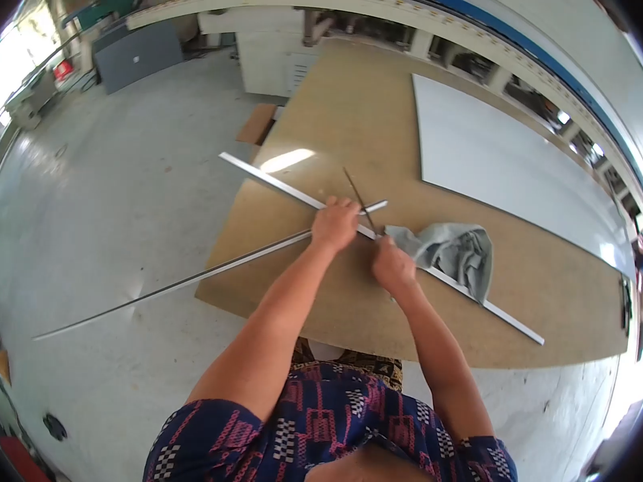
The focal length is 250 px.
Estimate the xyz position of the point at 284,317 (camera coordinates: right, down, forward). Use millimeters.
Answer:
(-46, 98, 302)

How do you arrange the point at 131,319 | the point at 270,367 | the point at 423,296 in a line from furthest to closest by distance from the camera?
1. the point at 131,319
2. the point at 423,296
3. the point at 270,367

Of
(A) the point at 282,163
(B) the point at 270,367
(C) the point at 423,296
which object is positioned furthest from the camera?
(A) the point at 282,163

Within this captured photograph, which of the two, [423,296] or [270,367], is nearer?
[270,367]

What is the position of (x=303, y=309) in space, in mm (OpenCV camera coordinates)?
(-25, 98, 342)

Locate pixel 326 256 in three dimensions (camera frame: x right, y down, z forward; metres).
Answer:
(0.009, 0.027, 0.432)

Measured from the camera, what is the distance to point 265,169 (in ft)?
1.924

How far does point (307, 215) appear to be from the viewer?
0.545 meters

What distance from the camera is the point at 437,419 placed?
0.225 m

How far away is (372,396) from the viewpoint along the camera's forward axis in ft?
0.837

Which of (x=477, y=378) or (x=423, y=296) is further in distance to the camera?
(x=477, y=378)

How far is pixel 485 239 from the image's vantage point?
528 millimetres

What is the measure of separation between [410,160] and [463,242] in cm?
25.1

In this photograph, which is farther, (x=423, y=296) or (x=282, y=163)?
(x=282, y=163)

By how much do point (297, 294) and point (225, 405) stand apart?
0.639 feet

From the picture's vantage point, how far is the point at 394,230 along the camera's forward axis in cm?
52.7

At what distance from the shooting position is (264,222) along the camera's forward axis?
0.524 metres

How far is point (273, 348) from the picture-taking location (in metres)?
0.260

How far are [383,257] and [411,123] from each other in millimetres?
445

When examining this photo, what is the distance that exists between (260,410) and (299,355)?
0.325 meters

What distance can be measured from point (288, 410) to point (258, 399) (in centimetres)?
3.3

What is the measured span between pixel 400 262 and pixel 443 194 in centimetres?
28.1

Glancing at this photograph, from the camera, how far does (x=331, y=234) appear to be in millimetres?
461
